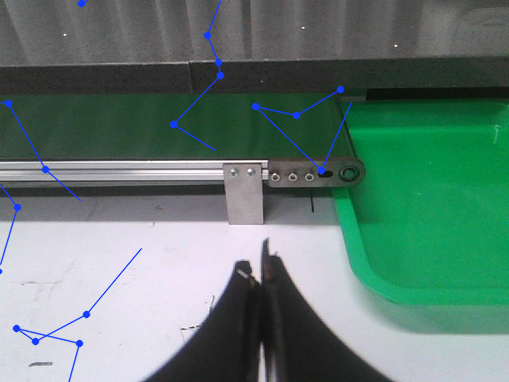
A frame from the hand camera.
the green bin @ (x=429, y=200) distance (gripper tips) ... 32.0 centimetres
